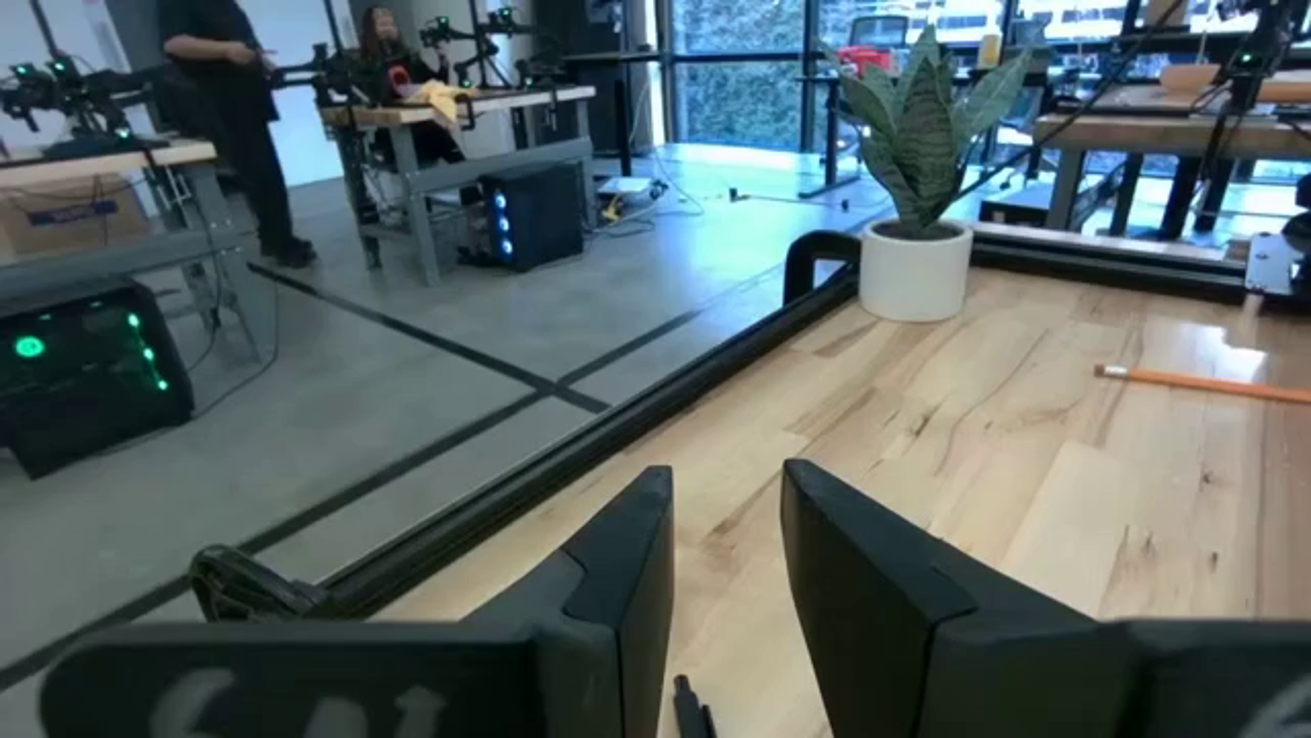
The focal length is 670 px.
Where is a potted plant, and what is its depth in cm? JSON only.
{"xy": [922, 126], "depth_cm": 54.2}
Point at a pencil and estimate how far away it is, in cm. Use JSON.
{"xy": [1139, 376], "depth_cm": 49.1}
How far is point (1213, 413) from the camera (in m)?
0.444
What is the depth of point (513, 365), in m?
2.680
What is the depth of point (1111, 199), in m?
2.718
